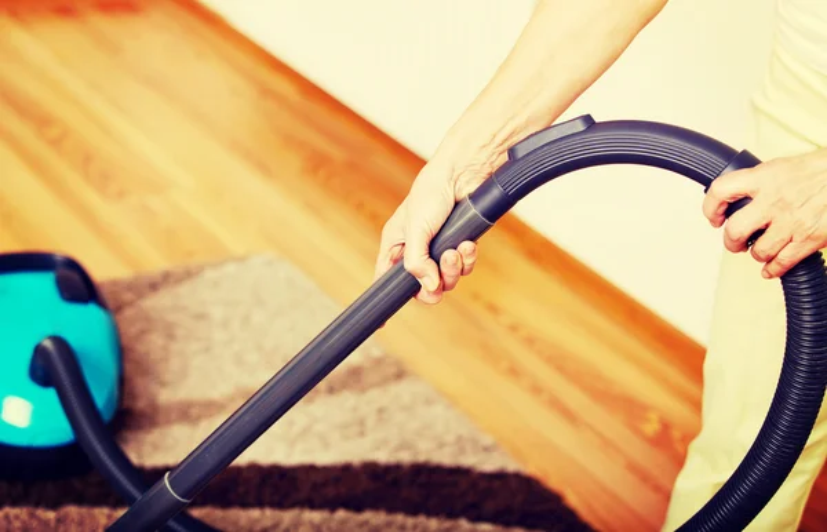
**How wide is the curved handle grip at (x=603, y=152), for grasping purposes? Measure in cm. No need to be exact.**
4

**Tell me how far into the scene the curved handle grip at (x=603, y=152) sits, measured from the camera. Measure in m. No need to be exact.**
1.40

